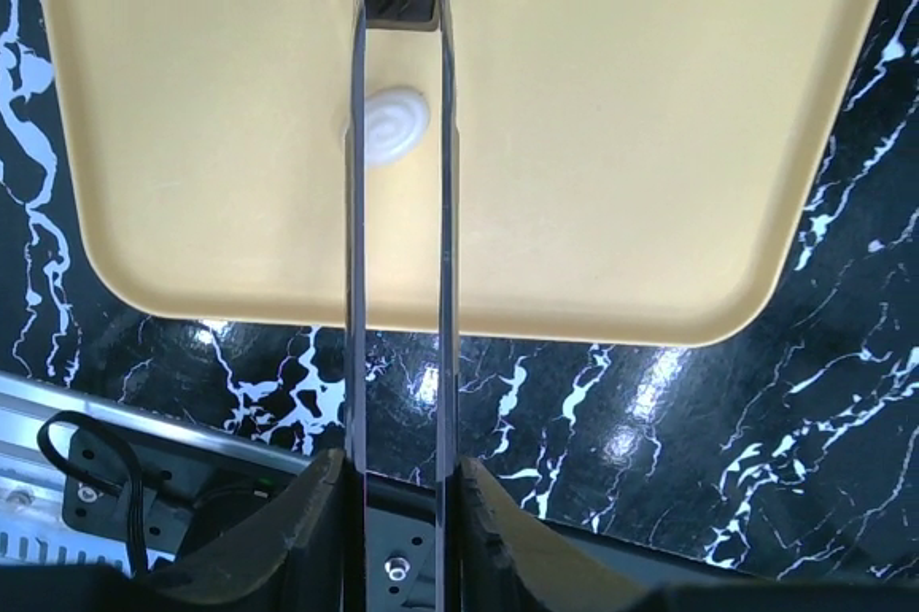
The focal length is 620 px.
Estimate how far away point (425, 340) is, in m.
0.304
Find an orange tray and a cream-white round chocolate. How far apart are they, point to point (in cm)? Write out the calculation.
Orange tray: at (641, 139), depth ~ 25.9 cm
Cream-white round chocolate: at (398, 115), depth ~ 24.5 cm
Difference in the image plane ~ 10.2 cm
Depth difference = 25.9 - 24.5 = 1.4 cm
Total distance = sqrt(difference in the image plane**2 + depth difference**2) = sqrt(10.2**2 + 1.4**2) = 10.3 cm
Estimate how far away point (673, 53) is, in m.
0.244
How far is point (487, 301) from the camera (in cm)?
29.2
